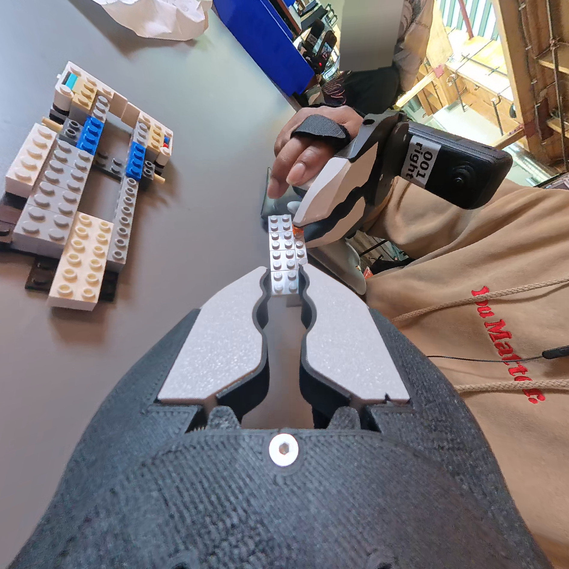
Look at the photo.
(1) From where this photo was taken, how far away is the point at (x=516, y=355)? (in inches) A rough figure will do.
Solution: About 9 inches.
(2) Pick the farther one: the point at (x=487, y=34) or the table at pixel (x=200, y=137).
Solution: The point at (x=487, y=34).
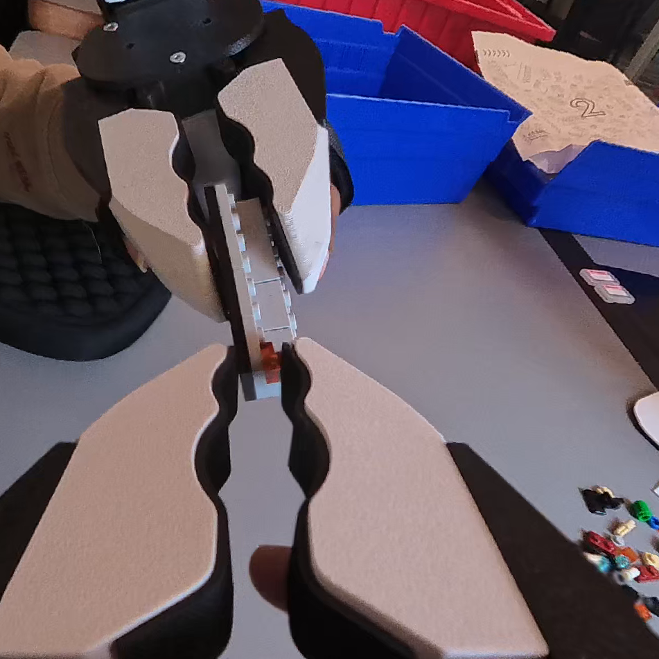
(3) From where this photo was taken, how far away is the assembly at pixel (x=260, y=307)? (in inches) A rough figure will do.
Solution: About 6 inches.
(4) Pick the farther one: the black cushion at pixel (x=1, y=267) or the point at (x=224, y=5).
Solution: The black cushion at pixel (x=1, y=267).
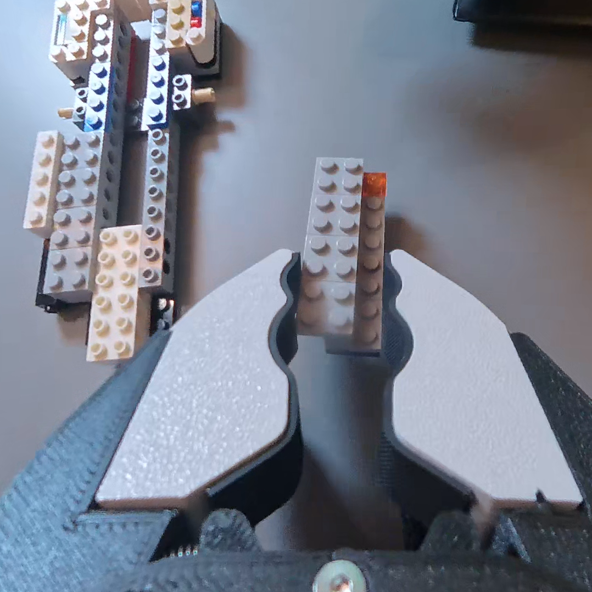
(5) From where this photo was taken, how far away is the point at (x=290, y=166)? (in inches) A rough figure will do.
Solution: About 7 inches.
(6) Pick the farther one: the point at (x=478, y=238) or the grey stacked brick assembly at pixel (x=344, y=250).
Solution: The point at (x=478, y=238).
